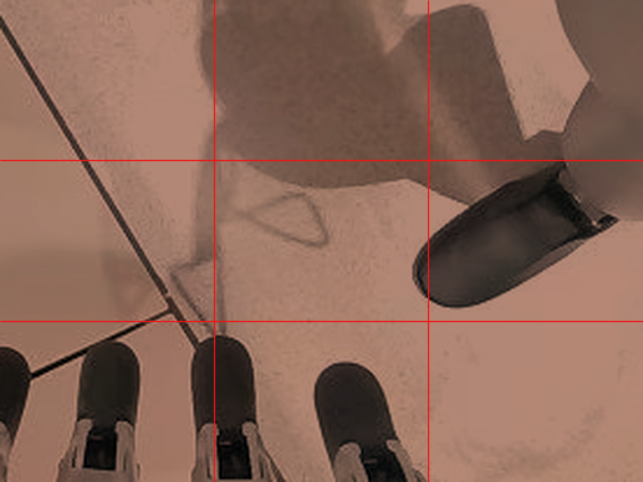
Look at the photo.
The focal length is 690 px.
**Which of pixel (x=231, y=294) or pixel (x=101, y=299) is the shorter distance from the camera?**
pixel (x=101, y=299)

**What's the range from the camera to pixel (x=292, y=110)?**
0.586 m

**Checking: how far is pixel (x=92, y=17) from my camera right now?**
0.586 m

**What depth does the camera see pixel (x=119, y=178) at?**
0.585 m

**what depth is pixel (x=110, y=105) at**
0.585 m

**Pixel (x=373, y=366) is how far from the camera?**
0.583 m

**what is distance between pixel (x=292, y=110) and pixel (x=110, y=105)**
0.148 m

